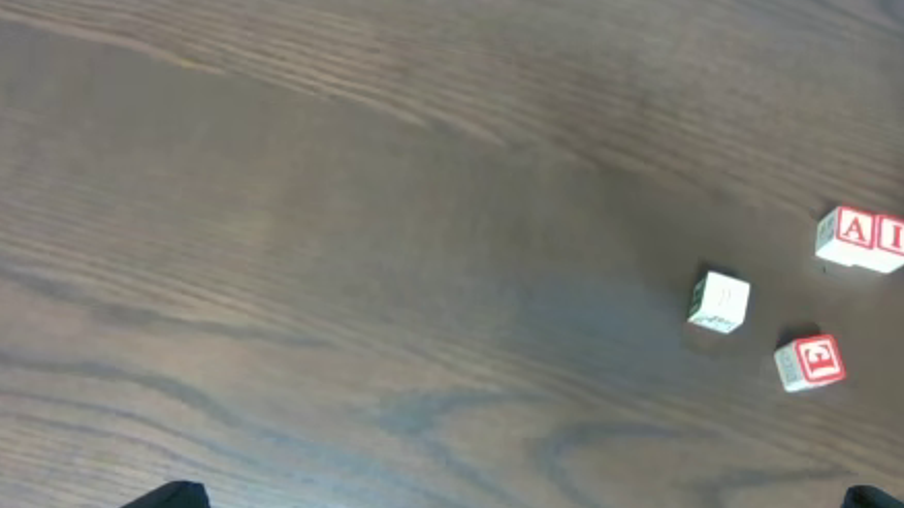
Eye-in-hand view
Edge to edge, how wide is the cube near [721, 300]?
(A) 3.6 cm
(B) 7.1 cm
(A)

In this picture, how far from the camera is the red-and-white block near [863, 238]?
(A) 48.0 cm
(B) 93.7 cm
(A)

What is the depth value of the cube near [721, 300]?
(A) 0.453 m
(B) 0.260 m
(A)

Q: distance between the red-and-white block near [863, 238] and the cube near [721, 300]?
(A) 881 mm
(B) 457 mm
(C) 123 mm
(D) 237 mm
(C)

